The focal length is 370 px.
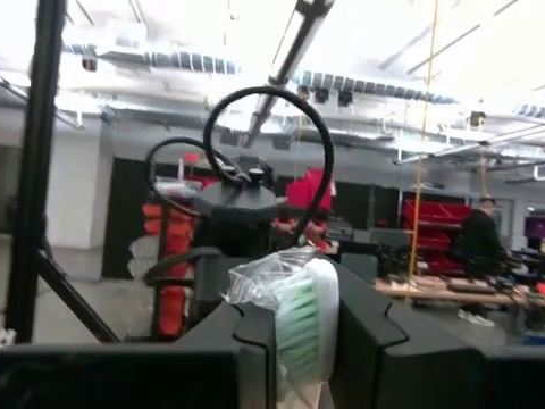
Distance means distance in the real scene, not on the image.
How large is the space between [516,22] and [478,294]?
2.303 m

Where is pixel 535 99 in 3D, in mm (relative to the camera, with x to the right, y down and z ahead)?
(2942, -1179, 4190)

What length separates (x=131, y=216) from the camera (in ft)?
12.752

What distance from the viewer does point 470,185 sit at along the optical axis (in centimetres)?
527.1

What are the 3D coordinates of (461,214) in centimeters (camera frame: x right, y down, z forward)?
(245.9, 12.6, 485.5)

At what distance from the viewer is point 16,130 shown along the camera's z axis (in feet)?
14.775

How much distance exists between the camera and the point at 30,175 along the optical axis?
1.887ft

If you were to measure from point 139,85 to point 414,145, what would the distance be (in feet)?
12.052

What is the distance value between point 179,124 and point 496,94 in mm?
3794

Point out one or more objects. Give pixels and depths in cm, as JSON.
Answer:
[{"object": "wrapped green toothbrush", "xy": [301, 305], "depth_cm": 8.0}]

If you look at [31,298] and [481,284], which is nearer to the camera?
[31,298]

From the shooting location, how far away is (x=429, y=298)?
7.375 feet

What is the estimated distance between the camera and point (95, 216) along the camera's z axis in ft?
15.045

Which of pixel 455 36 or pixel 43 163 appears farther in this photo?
pixel 455 36

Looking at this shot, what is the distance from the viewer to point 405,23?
317.8cm

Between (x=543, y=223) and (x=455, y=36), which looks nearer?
(x=455, y=36)

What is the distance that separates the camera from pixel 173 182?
2.683 m

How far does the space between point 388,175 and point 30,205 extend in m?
4.962
